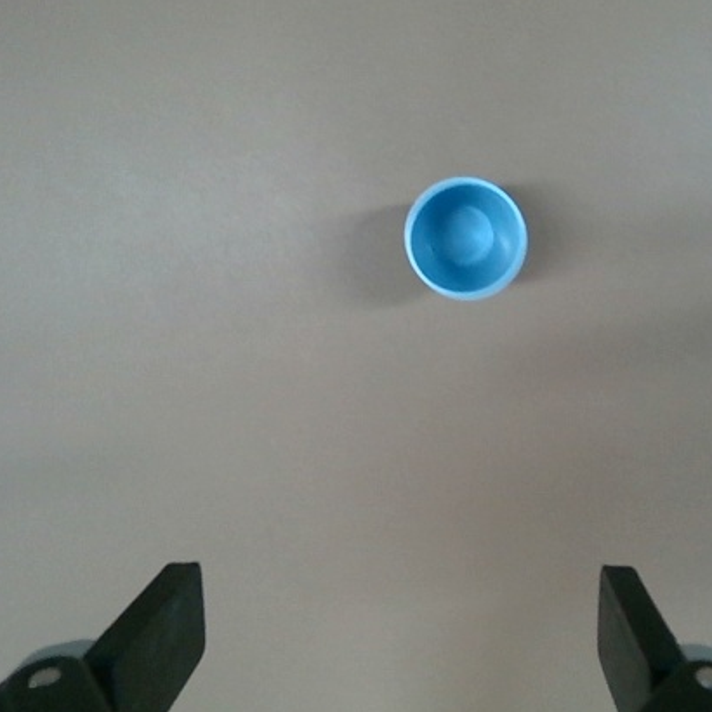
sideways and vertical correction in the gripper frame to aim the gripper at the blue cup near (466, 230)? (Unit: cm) right by 2.8 cm, then up by 12.6 cm
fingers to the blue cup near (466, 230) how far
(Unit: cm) ~40.6 cm
